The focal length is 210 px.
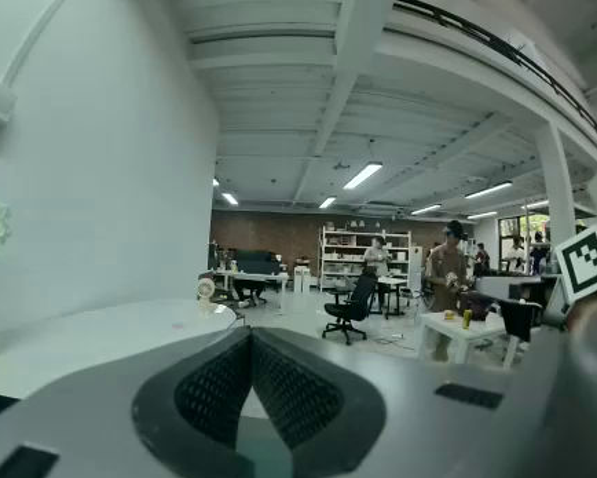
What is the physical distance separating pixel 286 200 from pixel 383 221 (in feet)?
8.557

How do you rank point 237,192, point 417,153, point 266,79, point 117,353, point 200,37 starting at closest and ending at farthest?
point 117,353 → point 200,37 → point 266,79 → point 417,153 → point 237,192

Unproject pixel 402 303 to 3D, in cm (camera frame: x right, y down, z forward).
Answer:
(263.0, 160.7, 510.9)

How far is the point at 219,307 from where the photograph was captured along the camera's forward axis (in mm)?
872

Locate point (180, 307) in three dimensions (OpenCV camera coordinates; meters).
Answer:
(-0.494, 0.310, 0.783)

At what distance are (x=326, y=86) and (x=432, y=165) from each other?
9.100ft

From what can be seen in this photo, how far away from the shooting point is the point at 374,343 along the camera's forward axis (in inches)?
120.76

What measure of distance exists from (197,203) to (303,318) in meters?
3.120

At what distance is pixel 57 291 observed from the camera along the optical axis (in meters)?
0.381

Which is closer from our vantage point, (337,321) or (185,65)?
(185,65)

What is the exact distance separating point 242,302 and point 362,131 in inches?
159.01

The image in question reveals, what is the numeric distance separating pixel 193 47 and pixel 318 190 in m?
4.277

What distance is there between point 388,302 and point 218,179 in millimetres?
4779

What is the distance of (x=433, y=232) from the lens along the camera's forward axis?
560.9 centimetres

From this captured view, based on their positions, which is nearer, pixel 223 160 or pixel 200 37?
pixel 200 37

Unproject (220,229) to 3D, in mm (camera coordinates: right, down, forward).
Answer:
(-1951, -233, 4982)

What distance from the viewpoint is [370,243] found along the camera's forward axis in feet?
17.737

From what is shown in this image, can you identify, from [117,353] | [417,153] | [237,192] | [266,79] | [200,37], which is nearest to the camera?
[117,353]

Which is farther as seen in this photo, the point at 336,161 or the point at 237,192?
the point at 237,192

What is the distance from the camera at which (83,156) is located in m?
0.452

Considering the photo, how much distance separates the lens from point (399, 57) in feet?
4.090

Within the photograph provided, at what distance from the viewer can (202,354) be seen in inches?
2.96

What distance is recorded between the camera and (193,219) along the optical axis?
1.641 metres
